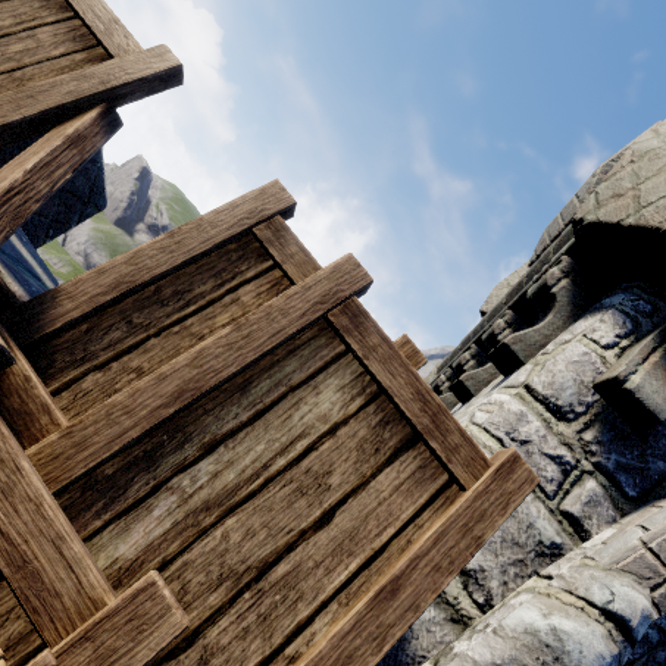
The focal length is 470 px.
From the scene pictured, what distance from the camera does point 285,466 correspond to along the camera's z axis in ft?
5.44

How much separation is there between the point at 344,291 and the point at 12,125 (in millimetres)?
1614

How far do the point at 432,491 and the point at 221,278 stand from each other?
1.23 m

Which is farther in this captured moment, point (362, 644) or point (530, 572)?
point (530, 572)

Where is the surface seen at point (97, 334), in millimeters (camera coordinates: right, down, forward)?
(-917, 8, 1837)

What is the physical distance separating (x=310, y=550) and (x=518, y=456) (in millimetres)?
858

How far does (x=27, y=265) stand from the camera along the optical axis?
2454 mm

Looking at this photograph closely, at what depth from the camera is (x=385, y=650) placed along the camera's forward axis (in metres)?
1.45

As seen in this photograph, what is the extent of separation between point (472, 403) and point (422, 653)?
1.74 metres

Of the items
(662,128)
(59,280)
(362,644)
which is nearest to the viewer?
(362,644)

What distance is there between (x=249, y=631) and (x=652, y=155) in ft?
11.2

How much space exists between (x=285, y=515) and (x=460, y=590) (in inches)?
46.5

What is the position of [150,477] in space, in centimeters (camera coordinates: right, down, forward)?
(-60, 47, 153)

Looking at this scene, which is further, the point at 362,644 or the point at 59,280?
the point at 59,280

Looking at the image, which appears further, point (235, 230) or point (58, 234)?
point (58, 234)

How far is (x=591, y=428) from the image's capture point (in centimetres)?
252

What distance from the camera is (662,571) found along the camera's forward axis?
207 cm

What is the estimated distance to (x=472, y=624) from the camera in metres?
2.19

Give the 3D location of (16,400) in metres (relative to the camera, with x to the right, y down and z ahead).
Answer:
(-1.00, 0.22, 1.49)

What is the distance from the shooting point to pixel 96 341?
1825mm

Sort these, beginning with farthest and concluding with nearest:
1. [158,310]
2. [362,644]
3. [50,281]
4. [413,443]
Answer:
[50,281] > [158,310] > [413,443] > [362,644]

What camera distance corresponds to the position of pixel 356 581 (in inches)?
61.3

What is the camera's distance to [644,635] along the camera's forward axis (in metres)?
5.69
